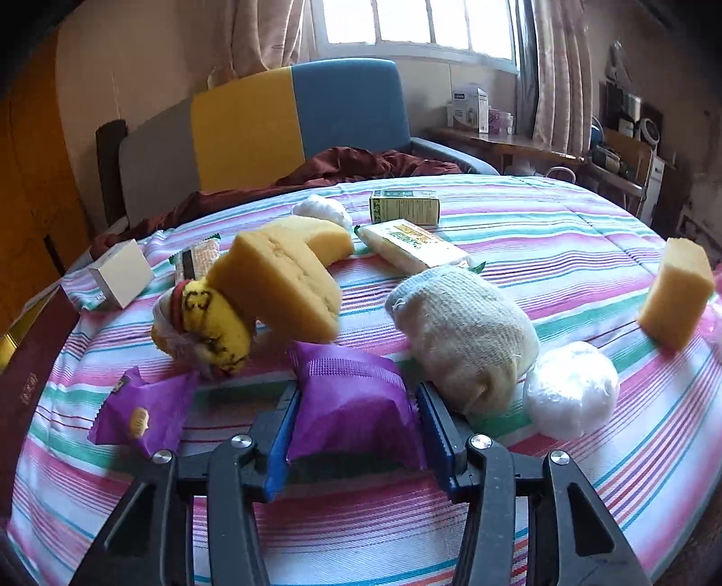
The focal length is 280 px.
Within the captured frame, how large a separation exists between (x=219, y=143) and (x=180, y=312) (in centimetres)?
91.6

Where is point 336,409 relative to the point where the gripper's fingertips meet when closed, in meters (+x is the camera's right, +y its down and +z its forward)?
(-0.009, -0.005, -0.041)

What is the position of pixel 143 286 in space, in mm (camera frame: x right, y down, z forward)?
(-222, -30, 221)

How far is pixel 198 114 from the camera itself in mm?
653

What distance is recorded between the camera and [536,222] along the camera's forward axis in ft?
0.899

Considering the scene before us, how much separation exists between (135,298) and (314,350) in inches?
9.53

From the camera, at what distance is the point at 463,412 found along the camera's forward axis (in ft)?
0.320

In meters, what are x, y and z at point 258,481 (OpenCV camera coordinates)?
(-0.028, 0.046, 0.063)

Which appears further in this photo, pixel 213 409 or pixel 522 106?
pixel 522 106

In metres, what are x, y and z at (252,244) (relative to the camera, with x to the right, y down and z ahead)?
(-0.050, -0.034, 0.121)

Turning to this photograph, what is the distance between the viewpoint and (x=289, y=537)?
0.258 ft

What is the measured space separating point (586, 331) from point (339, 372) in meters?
0.167

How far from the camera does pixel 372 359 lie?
0.362 ft

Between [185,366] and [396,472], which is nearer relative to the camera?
[396,472]

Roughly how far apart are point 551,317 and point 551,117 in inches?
59.91

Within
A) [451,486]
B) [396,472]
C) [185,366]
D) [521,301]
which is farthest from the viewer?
[521,301]

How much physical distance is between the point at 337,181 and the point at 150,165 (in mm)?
800

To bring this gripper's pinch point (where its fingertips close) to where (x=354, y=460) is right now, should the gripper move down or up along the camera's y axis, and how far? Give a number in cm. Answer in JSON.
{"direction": "down", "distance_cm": 2.4}

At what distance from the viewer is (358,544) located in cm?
7.6

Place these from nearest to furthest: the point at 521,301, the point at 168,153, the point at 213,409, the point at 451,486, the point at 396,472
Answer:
the point at 451,486, the point at 396,472, the point at 213,409, the point at 521,301, the point at 168,153

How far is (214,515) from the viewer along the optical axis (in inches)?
1.81

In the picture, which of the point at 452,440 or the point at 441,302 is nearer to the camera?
the point at 452,440

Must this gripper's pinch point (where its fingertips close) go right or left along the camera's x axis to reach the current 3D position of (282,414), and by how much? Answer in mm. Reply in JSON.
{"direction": "left", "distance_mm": 28}

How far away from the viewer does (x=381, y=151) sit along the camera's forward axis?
0.827 metres

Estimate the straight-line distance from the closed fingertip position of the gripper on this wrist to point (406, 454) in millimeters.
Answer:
43

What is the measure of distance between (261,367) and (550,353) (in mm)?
148

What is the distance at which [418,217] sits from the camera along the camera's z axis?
0.888 feet
